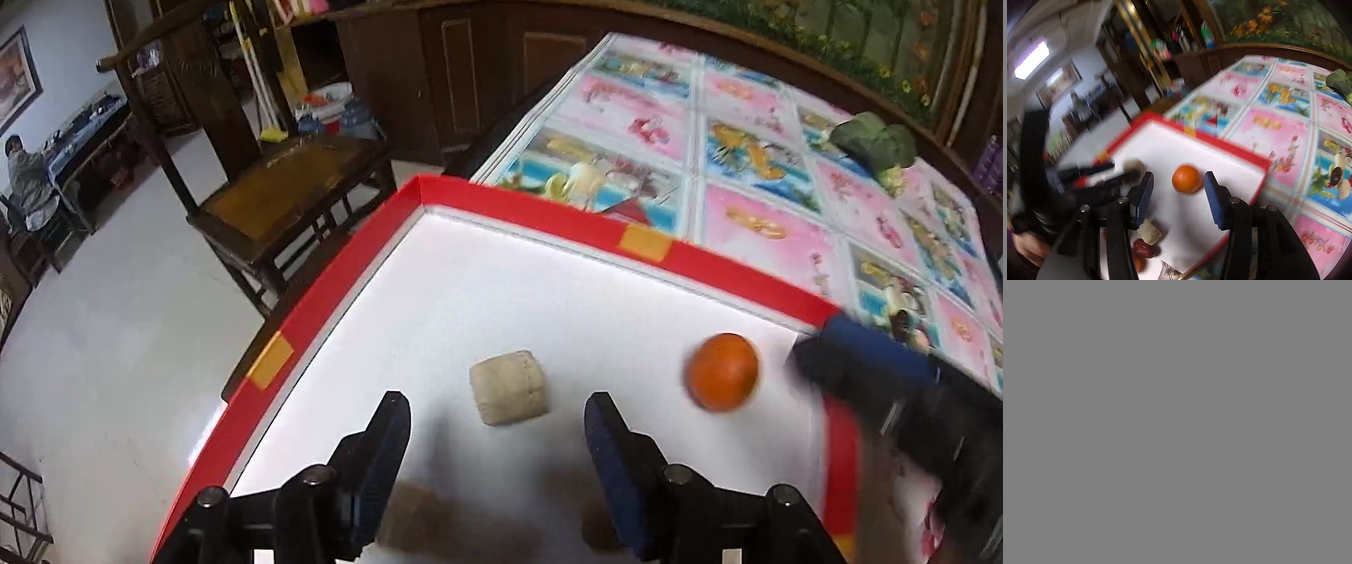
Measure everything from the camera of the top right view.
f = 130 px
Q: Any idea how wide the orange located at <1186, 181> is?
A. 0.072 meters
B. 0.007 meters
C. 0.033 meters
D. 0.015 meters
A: C.
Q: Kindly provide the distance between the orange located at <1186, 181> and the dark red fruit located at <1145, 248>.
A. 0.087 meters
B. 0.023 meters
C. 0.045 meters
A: A.
